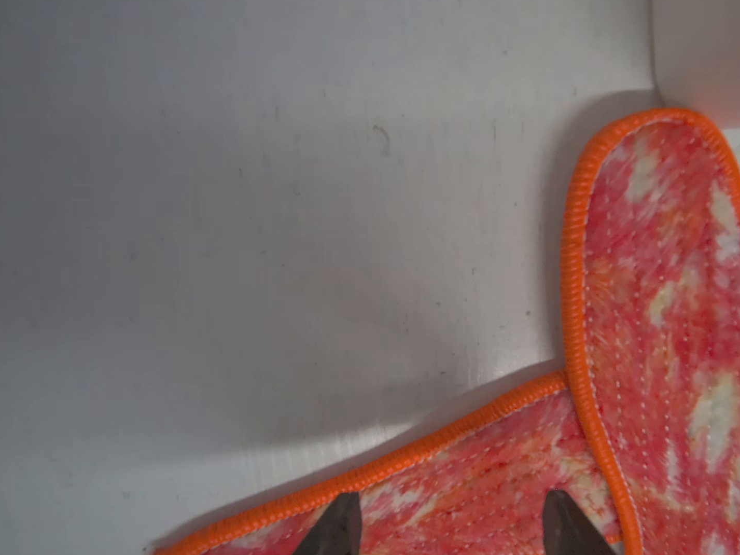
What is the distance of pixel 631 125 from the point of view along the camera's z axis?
10.1 cm

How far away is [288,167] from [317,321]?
0.05 meters

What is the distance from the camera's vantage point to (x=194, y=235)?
12.4cm

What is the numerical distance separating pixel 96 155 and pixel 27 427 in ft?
0.29

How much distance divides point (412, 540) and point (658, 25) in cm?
19.0

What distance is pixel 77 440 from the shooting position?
13.6cm

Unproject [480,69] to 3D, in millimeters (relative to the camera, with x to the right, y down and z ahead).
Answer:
(36, -61, 109)

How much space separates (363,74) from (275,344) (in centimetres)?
8.9

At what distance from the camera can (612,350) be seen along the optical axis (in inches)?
4.45

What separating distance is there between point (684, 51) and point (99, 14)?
0.17 m

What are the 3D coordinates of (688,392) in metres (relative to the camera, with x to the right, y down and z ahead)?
(0.121, 0.041, 0.112)

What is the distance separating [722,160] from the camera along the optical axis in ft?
0.33

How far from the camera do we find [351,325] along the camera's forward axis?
126 mm

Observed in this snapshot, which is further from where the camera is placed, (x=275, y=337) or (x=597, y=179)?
(x=275, y=337)

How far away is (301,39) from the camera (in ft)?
0.37

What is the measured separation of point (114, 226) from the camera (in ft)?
0.41

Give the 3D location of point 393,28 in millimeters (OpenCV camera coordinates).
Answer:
(8, -71, 110)

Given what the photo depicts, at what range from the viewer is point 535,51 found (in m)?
0.11

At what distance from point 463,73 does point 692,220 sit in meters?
0.09

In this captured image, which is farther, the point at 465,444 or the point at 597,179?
the point at 465,444
